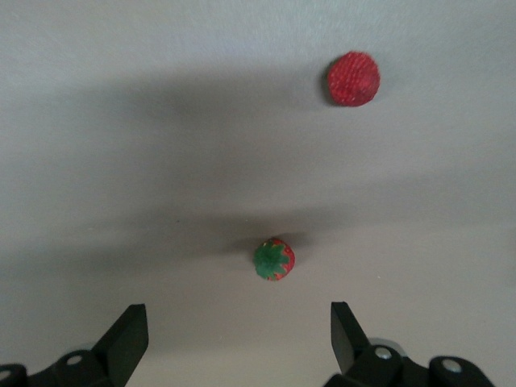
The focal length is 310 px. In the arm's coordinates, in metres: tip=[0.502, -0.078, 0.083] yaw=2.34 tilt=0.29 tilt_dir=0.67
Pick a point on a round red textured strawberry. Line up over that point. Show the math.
Round red textured strawberry: pixel (275, 258)
Going straight down, the gripper lands at: (247, 226)
Offset right in the image ≈ 0.021 m
Offset up in the image ≈ -0.017 m
Image right, in the arm's axes = (cos(yaw), sin(yaw)) = (cos(2.34), sin(2.34)) = (-0.696, 0.718)
Image up, in the arm's axes = (-sin(yaw), cos(yaw)) = (-0.718, -0.696)
Move = offset right × image right + offset up × image up = 0.021 × (-0.696, 0.718) + (-0.017) × (-0.718, -0.696) = (-0.002, 0.027) m
Goal = tip + move = (0.502, -0.078) + (-0.002, 0.027) = (0.500, -0.051) m
Distance to move = √((-0.002)² + 0.027²) = 0.027 m
Lined up already (within 0.02 m)? 0.027 ≥ 0.02, so no
